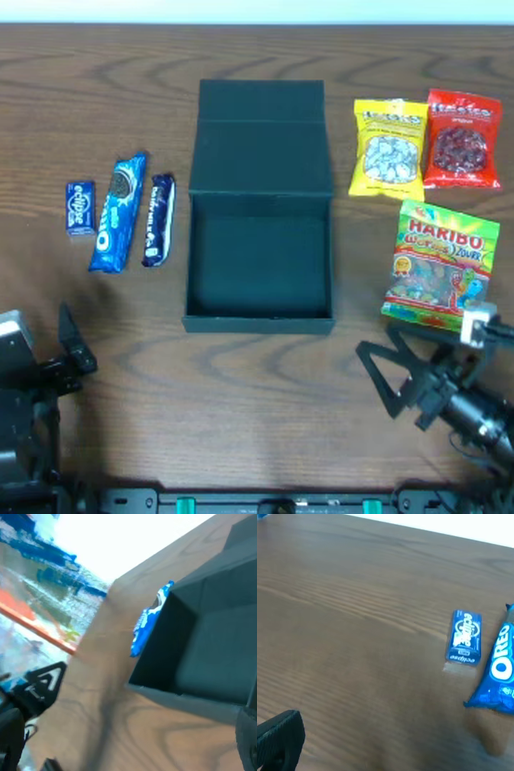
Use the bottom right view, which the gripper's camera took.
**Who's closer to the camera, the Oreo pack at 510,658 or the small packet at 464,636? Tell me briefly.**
Should be the Oreo pack.

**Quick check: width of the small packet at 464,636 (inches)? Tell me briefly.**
Just about 1.4 in.

